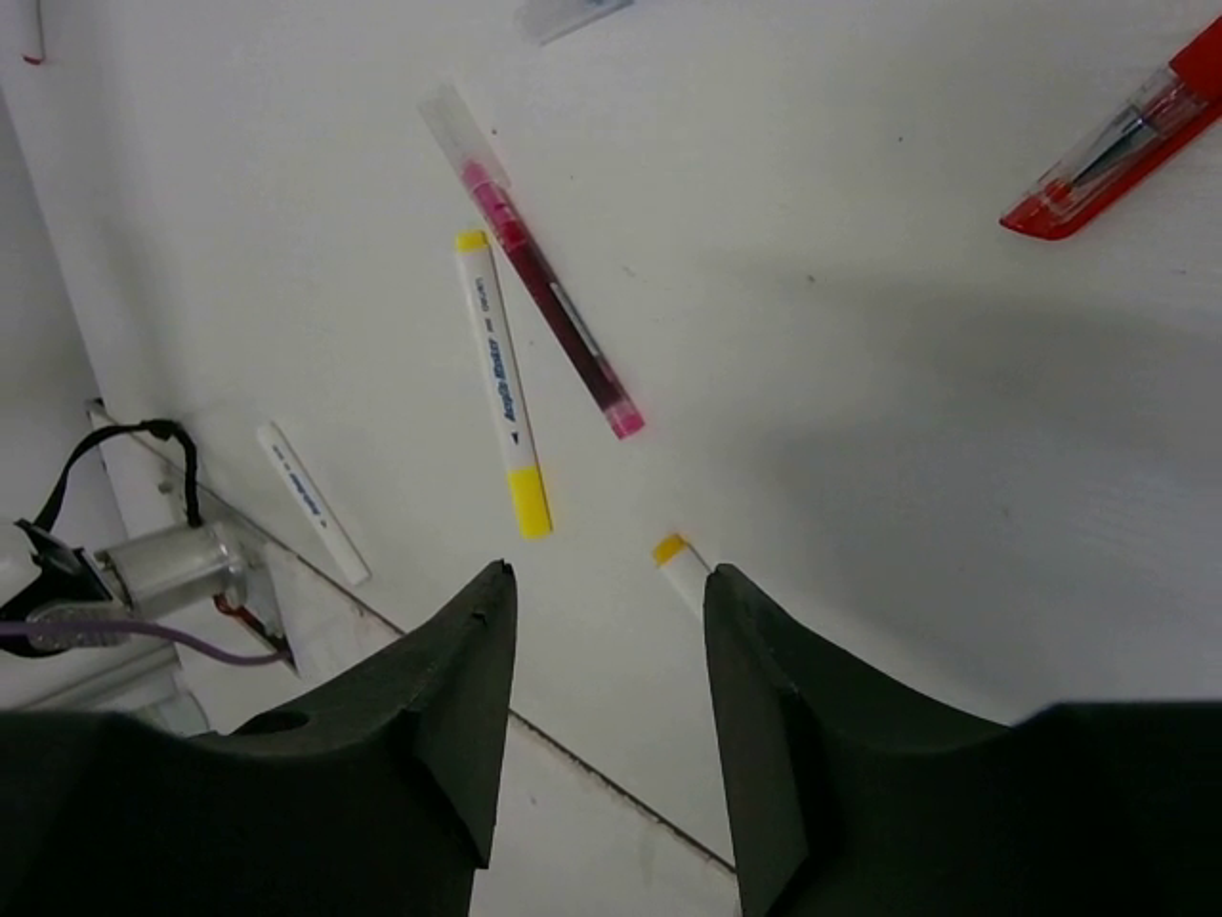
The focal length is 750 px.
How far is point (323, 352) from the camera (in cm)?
39.7
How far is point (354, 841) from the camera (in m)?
0.056
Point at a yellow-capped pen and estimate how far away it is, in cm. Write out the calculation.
Position in the image: (478, 268)
Opposite edges: (469, 234), (538, 537)
Apparent size = √((538 − 469)² + (537 − 234)²) = 311 px
Physical size ≈ 12.1 cm
Distance from the camera = focal length × physical size ÷ apparent size = 750 × 12.1 ÷ 311 = 29.2 cm
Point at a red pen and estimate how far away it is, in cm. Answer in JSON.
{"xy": [1177, 104], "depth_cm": 13.4}
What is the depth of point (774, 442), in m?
0.222
